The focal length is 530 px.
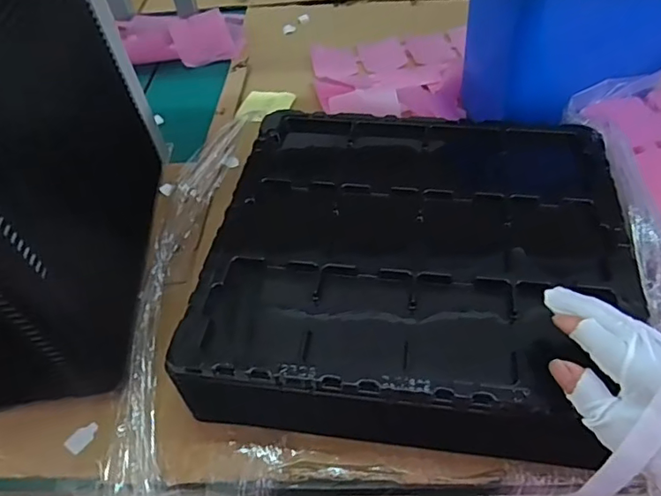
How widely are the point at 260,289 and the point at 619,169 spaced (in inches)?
14.02

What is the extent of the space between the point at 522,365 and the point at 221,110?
22.62 inches

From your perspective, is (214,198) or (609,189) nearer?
(609,189)

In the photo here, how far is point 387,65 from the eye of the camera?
0.848 meters

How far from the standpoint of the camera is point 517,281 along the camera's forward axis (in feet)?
1.434

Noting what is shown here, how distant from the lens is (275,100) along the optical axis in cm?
78.9

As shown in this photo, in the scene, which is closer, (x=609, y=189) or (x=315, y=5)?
(x=609, y=189)

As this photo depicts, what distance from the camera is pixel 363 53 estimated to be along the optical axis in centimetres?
87.5

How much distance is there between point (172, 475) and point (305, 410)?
120 mm

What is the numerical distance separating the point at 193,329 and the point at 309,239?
133 mm

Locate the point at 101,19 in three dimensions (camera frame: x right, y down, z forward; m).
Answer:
(-0.243, -0.243, 0.579)

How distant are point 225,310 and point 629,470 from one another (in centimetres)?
30.9

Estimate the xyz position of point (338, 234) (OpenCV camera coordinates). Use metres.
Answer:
(0.008, -0.013, 0.499)

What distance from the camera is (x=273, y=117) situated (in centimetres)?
60.9

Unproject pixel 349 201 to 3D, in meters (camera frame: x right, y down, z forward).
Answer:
(0.019, -0.046, 0.526)

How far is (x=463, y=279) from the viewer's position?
456mm

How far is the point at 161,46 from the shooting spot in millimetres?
892

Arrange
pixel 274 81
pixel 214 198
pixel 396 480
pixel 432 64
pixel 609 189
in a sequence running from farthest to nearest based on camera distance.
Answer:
1. pixel 274 81
2. pixel 432 64
3. pixel 214 198
4. pixel 609 189
5. pixel 396 480

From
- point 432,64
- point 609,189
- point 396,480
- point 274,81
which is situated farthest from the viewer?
point 274,81

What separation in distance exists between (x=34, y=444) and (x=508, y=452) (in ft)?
1.340

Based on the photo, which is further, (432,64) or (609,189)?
(432,64)

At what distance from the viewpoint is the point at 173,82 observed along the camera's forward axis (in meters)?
0.926

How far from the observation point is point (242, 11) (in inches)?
39.97
